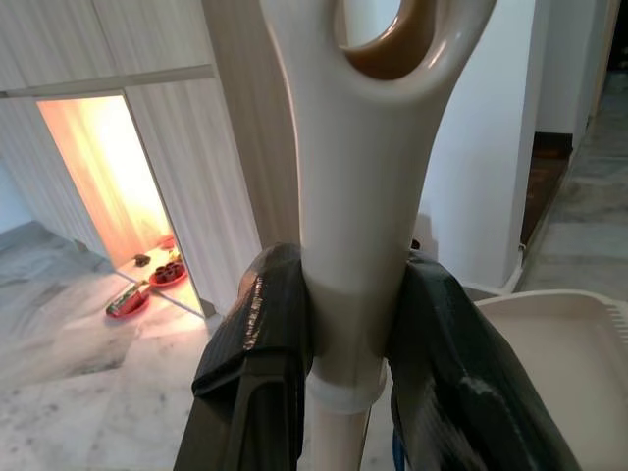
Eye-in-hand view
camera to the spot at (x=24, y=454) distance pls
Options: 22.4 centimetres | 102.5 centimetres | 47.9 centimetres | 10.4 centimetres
102.5 centimetres
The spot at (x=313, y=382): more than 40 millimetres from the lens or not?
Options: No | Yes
Yes
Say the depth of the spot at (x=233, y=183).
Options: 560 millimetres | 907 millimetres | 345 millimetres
907 millimetres
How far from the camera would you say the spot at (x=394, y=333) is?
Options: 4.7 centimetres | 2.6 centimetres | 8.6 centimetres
8.6 centimetres
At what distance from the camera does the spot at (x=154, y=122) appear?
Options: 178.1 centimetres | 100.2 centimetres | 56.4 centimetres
100.2 centimetres
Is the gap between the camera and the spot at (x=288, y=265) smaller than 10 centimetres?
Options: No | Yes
Yes
